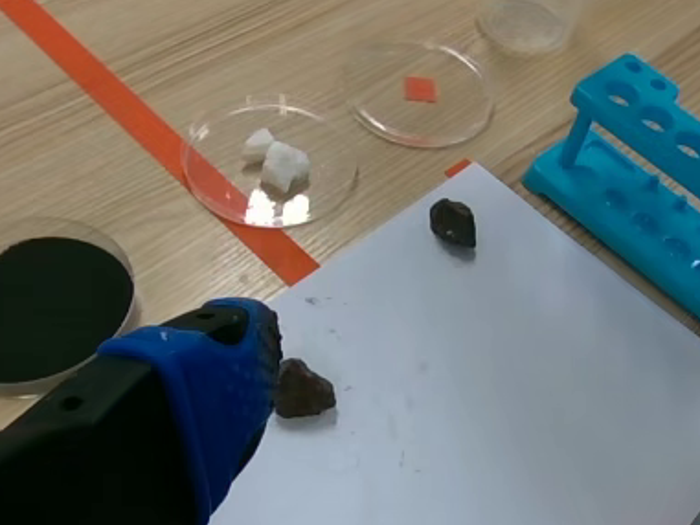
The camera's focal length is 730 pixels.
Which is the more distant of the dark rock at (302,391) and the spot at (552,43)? The spot at (552,43)
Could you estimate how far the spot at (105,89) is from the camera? Approx. 44.2 cm
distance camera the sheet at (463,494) Approx. 29.9 cm
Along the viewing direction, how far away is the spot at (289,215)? Approx. 39.0 cm
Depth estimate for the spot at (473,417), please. Approx. 32.2 cm
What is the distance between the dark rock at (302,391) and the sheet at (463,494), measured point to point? Approx. 8.2 cm
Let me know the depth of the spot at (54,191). Approx. 39.3 cm
